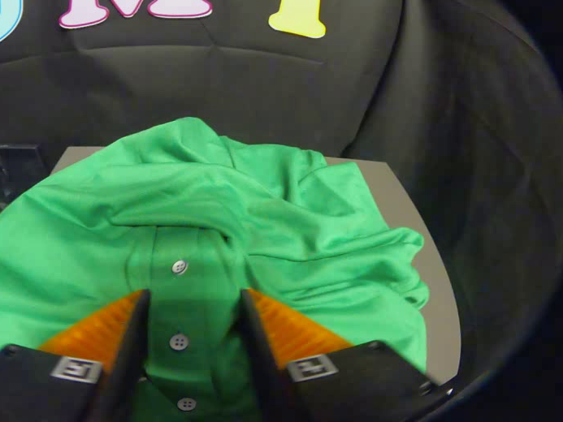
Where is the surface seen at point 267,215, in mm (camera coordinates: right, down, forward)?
(-10, 4, 194)

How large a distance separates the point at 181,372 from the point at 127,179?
0.168m

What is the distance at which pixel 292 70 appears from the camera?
61.9cm

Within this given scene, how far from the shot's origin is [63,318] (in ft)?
0.319

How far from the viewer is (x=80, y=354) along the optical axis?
0.206 feet

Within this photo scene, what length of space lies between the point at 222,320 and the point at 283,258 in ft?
0.204

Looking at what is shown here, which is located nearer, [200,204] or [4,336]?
[4,336]

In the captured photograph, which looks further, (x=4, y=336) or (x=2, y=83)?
(x=2, y=83)

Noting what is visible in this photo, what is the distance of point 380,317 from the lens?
15.2 centimetres

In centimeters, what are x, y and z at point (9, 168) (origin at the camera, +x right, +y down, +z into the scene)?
(-34.0, -5.9, 20.2)

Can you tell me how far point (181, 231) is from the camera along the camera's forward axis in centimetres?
16.4

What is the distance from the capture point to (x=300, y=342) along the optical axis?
0.097m

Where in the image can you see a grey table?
(439, 294)

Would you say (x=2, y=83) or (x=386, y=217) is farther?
(x=2, y=83)

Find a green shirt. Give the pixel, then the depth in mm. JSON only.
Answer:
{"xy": [191, 230], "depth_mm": 166}

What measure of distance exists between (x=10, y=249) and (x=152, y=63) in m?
0.591

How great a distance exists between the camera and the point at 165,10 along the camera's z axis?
1.270ft

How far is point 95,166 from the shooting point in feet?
0.622

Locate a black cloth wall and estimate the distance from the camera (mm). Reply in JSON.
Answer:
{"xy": [158, 92], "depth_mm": 548}

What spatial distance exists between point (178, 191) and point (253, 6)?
1.950 ft
